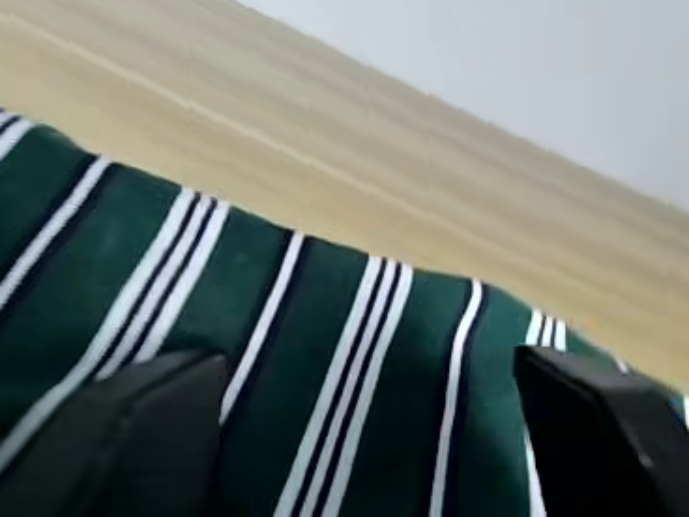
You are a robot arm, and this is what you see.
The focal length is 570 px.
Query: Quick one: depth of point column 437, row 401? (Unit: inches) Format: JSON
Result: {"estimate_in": 4.6}
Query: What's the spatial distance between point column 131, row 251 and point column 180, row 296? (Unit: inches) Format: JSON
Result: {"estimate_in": 0.6}
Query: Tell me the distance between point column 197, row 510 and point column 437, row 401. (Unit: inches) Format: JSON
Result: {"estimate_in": 2.2}
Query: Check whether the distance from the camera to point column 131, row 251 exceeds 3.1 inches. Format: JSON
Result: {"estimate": true}
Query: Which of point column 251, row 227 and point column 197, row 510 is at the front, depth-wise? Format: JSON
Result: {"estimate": "point column 197, row 510"}
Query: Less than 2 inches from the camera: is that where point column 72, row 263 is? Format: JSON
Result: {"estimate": false}
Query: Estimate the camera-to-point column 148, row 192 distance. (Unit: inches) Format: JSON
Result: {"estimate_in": 5.4}
